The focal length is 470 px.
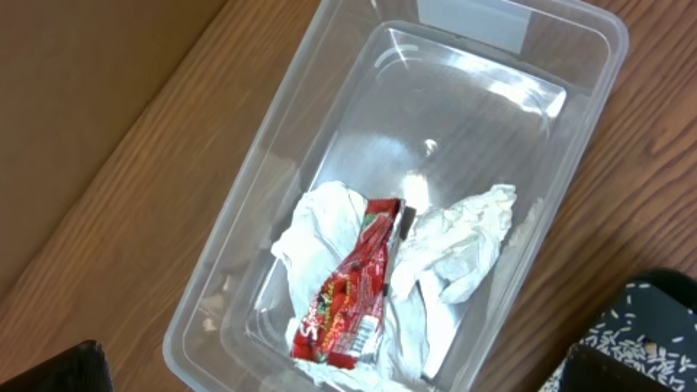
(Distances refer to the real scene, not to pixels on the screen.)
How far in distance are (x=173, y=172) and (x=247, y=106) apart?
0.321 feet

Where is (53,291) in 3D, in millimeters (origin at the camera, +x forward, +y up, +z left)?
(474, -98, 306)

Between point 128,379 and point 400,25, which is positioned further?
point 128,379

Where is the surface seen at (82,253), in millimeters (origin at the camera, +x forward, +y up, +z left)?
(470, -59, 272)

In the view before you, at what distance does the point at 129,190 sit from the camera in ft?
1.524

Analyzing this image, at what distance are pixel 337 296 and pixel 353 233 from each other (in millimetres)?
62

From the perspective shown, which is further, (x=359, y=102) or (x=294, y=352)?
(x=359, y=102)

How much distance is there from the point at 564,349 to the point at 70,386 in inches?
13.79

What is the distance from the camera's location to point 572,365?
9.2 cm

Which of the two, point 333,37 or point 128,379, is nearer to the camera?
point 333,37

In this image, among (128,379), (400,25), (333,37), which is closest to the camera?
(333,37)

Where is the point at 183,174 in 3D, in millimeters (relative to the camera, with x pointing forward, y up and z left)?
(451, 20, 160)

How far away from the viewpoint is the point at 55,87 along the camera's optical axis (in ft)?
1.230

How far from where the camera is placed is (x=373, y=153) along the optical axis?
40.1cm

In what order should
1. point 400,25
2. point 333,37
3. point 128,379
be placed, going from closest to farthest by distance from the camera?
point 333,37
point 400,25
point 128,379

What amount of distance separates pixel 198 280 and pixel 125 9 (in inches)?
9.22

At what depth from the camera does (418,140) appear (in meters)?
0.393

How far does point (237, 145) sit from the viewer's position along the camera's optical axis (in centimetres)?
44.0

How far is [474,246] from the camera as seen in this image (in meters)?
0.345

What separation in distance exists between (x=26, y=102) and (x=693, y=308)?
1.696ft

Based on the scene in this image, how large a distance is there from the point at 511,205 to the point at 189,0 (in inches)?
13.03

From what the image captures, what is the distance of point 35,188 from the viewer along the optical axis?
426 millimetres

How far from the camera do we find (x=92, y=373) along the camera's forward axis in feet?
0.288
